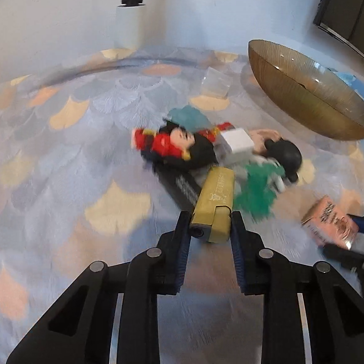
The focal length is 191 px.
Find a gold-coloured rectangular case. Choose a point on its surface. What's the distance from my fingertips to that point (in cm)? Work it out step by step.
Where the fingertips would meet: at (208, 217), depth ~ 13.1 cm
Gold-coloured rectangular case: at (216, 200), depth ~ 12.3 cm
Ahead = object depth - fingertip depth = 12.3 - 13.1 = -0.8 cm
Right of the fingertips ~ 0.5 cm
Down from the fingertips ~ -1.4 cm
Distance = sqrt(ahead**2 + right**2 + down**2) = sqrt((-0.8)**2 + 0.5**2 + (-1.4)**2) = 1.7 cm
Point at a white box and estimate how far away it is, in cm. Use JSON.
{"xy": [239, 141], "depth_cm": 17.6}
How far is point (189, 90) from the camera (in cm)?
24.7
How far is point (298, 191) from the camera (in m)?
0.186
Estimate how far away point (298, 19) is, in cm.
32.9
